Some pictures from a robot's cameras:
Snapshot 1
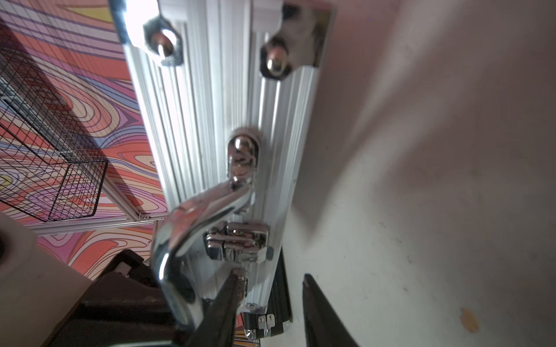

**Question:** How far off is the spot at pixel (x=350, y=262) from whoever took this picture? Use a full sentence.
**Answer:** The picture puts the spot at pixel (x=350, y=262) at a depth of 14.1 centimetres.

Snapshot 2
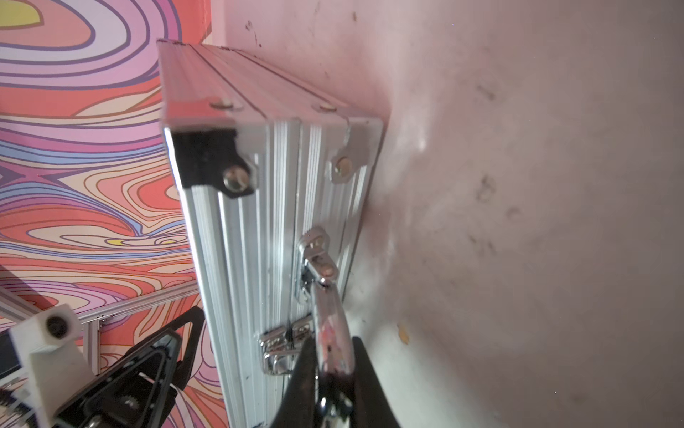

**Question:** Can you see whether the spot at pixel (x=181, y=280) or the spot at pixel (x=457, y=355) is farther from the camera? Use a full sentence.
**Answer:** Of the spot at pixel (x=181, y=280) and the spot at pixel (x=457, y=355), the one sitting further away is the spot at pixel (x=181, y=280).

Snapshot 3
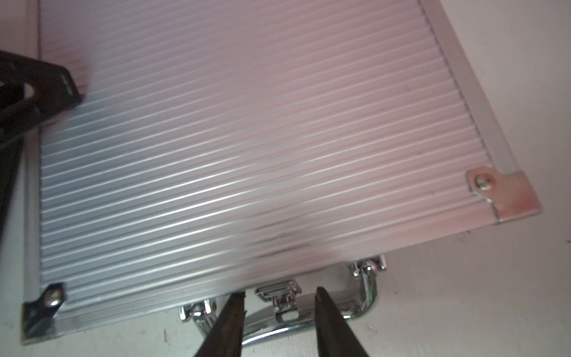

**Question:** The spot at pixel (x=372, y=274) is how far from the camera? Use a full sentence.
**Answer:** The camera is separated from the spot at pixel (x=372, y=274) by 12.6 centimetres.

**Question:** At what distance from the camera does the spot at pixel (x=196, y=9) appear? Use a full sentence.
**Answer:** From the viewpoint of this photo, the spot at pixel (x=196, y=9) is 11.3 centimetres away.

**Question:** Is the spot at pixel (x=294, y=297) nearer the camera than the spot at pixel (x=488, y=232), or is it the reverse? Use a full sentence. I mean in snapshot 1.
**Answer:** Between the spot at pixel (x=294, y=297) and the spot at pixel (x=488, y=232), the one that comes first in depth is the spot at pixel (x=488, y=232).

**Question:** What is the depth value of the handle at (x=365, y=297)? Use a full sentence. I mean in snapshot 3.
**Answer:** Relative to the camera, the handle at (x=365, y=297) sits at a depth of 13.0 centimetres.

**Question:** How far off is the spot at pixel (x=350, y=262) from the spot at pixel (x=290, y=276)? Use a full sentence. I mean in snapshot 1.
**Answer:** The direct distance between the spot at pixel (x=290, y=276) and the spot at pixel (x=350, y=262) works out to 15.2 centimetres.

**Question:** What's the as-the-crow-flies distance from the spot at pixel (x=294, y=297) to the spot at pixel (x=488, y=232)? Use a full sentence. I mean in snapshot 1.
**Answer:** Measured in 3D, the distance from the spot at pixel (x=294, y=297) to the spot at pixel (x=488, y=232) is 23.9 centimetres.

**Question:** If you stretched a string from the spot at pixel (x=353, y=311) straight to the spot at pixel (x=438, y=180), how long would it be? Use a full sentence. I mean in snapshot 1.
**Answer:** The spot at pixel (x=438, y=180) lies at a distance from the spot at pixel (x=353, y=311) of about 10.9 centimetres.

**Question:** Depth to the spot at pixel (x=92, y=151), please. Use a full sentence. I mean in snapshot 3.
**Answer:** The estimated depth of the spot at pixel (x=92, y=151) from the camera is 9.7 centimetres.

